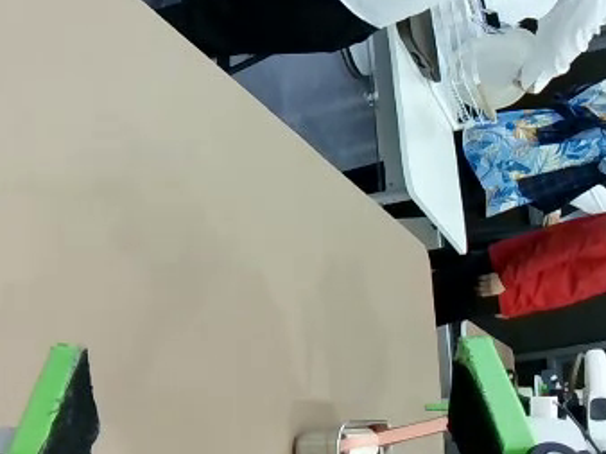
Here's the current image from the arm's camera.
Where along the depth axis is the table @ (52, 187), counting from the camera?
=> around 41.0cm
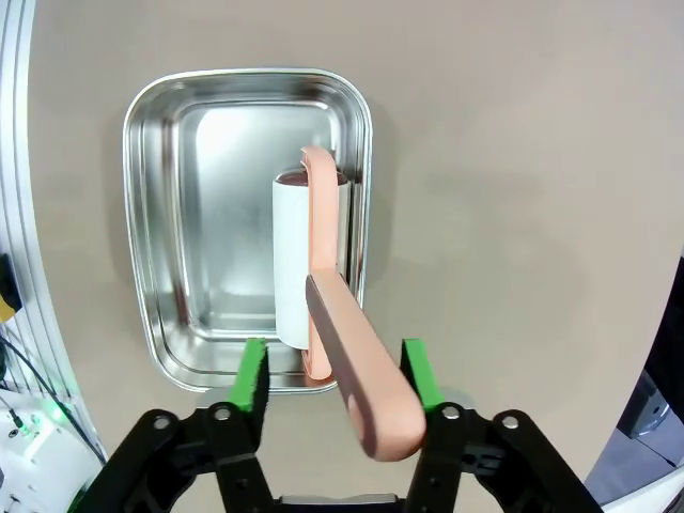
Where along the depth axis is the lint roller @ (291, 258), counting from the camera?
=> around 21.2cm
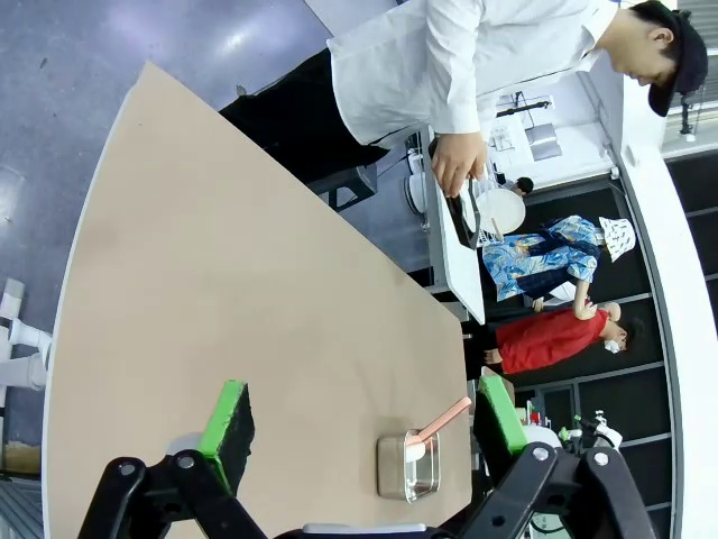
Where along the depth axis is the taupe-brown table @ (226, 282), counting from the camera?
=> around 42.0cm
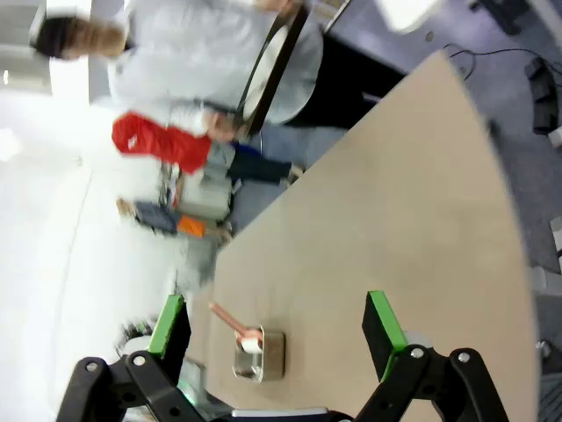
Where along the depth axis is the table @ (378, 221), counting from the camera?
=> around 48.4cm
